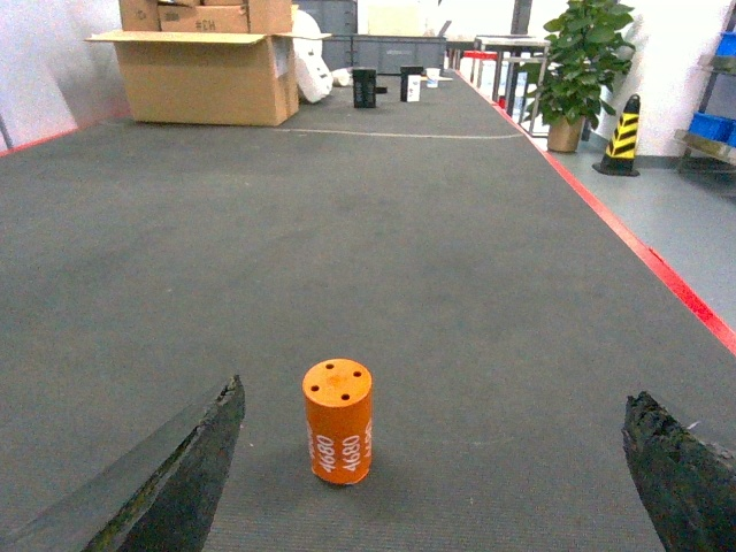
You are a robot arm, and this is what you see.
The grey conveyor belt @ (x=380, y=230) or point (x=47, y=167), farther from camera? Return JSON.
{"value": "point (x=47, y=167)"}
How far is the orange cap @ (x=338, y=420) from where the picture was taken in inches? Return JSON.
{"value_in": 11.4}
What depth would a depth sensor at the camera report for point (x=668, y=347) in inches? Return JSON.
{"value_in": 18.6}
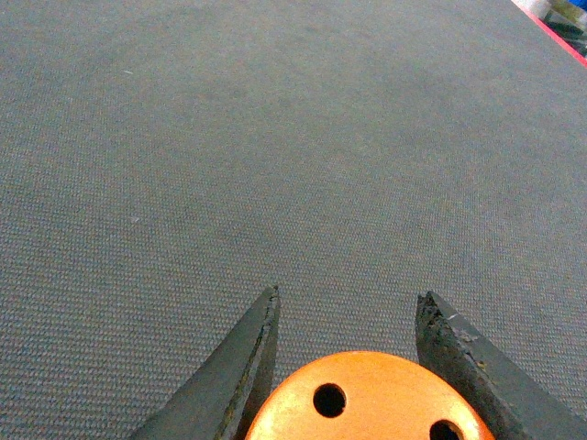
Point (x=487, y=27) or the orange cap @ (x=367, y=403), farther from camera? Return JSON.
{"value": "point (x=487, y=27)"}
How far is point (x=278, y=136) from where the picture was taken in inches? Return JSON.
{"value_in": 10.7}
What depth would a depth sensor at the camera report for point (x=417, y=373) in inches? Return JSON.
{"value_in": 2.8}
